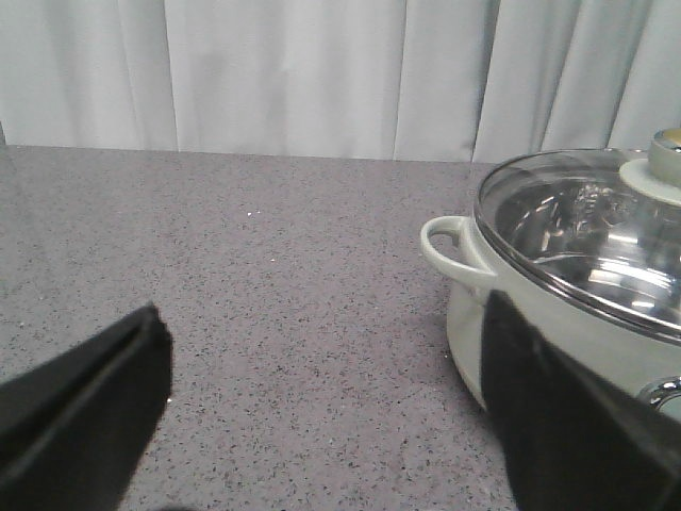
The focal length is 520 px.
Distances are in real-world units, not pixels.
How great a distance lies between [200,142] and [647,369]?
0.661 meters

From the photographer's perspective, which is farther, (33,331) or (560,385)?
(33,331)

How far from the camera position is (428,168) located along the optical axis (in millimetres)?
759

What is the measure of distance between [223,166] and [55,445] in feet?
2.295

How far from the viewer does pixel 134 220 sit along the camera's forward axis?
0.606 metres

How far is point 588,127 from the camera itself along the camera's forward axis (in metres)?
0.750

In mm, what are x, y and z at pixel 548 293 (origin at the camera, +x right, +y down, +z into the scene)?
(111, 33, 282)

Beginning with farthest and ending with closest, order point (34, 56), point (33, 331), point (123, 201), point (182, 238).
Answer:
1. point (34, 56)
2. point (123, 201)
3. point (182, 238)
4. point (33, 331)

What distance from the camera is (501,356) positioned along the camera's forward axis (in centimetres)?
10.3

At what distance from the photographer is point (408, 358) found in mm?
423

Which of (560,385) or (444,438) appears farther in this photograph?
(444,438)

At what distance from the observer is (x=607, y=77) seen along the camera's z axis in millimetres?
715

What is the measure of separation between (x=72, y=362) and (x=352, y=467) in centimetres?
29.0

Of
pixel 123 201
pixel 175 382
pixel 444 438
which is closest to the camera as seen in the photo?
pixel 444 438

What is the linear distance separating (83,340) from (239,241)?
190 millimetres

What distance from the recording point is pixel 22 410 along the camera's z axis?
0.069 metres

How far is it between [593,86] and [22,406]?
30.95 inches

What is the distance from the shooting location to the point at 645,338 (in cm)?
25.2

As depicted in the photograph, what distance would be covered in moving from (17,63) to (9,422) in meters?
0.813

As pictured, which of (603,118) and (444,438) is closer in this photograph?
(444,438)

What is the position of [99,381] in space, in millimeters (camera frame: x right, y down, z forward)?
(-37, 23, 81)

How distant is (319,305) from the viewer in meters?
0.480

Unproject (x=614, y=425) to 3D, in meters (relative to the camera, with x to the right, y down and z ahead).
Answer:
(0.038, 0.027, 0.073)
